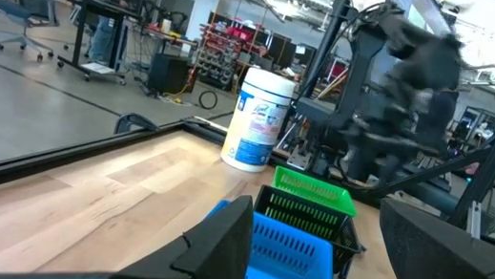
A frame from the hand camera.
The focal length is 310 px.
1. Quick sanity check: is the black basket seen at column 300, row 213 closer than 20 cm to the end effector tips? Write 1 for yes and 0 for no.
0
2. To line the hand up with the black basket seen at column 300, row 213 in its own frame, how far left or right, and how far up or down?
0.6 cm to the right / 19.6 cm down
